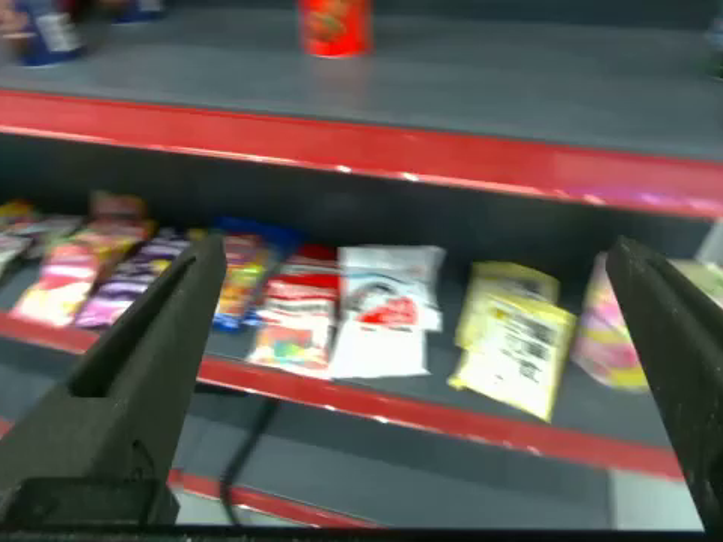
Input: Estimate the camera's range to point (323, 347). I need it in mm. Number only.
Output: 753
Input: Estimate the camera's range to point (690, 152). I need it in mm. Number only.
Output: 371
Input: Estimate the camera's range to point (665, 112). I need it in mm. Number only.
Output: 424
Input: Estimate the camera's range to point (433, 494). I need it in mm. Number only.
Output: 1013
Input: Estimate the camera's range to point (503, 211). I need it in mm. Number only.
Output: 808
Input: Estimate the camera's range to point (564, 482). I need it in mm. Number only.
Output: 1011
